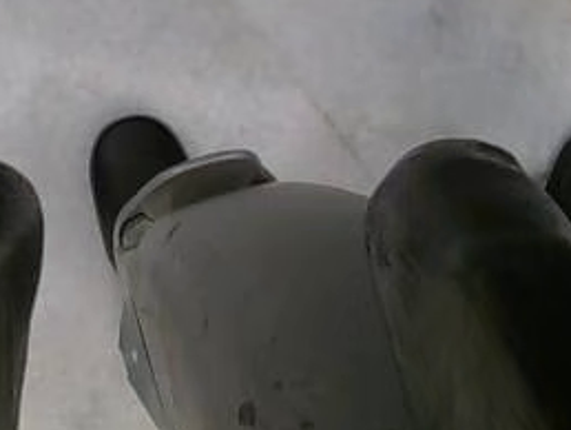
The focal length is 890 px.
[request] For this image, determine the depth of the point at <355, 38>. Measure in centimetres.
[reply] 59.9cm
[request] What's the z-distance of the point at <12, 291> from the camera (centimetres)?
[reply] 8.1cm
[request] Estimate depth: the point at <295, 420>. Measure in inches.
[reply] 4.5in
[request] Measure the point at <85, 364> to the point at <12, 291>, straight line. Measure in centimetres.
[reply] 52.6cm
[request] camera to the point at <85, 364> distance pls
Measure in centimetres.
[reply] 58.7cm
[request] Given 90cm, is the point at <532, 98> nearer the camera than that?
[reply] yes
